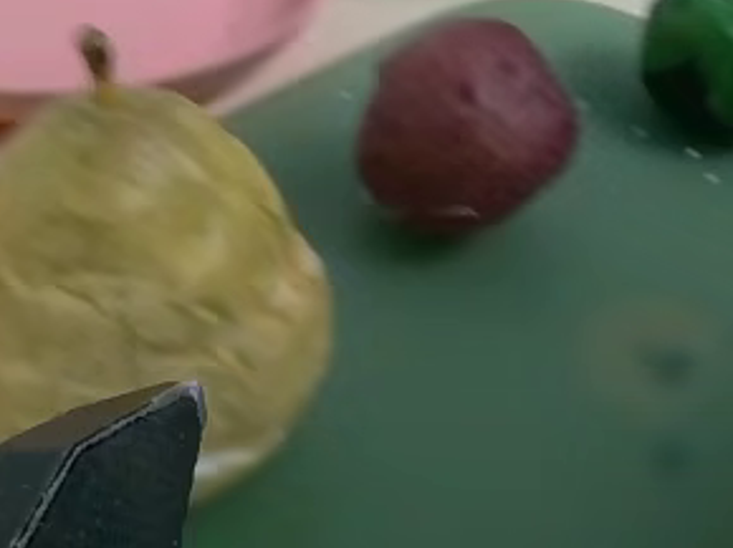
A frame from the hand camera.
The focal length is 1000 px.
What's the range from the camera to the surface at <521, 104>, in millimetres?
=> 255 millimetres
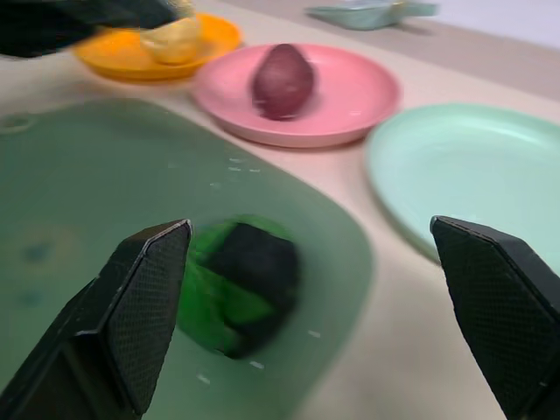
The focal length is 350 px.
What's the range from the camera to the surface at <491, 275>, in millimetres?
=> 72 millimetres
